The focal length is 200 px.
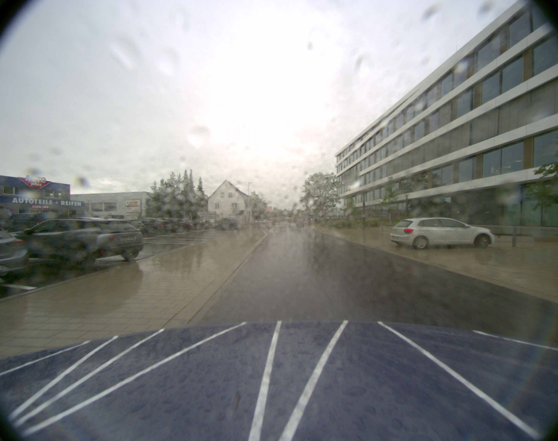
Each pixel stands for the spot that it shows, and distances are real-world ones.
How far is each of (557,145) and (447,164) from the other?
18.2 m

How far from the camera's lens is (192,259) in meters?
8.27

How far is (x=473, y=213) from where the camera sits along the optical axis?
1018 inches

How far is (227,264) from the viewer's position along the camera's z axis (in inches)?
295

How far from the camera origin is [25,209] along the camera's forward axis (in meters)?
32.6

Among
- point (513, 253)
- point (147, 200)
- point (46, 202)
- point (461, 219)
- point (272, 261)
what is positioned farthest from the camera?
point (147, 200)

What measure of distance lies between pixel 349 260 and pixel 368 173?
2044 inches

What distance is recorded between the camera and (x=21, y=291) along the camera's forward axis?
174 inches

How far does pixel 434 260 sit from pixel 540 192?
10.4 meters

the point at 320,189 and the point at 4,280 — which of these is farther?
the point at 320,189

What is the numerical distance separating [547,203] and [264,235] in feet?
66.2

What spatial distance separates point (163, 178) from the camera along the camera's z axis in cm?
5580

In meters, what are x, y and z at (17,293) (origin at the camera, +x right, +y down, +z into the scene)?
(-5.78, 1.56, 4.30)

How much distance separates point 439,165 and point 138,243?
1465 inches

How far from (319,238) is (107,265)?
2548 cm

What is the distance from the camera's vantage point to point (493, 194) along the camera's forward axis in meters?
23.4

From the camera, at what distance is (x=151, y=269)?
661 centimetres

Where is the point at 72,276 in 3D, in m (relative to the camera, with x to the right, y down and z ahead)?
(-5.99, 1.54, 5.64)

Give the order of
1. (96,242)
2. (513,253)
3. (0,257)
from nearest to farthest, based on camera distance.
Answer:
(0,257) < (96,242) < (513,253)

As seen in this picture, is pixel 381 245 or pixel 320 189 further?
pixel 320 189

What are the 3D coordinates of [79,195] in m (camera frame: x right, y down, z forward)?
(-72.53, -9.76, 70.85)

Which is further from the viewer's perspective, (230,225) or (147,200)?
(147,200)

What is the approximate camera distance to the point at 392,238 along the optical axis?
9.86 metres
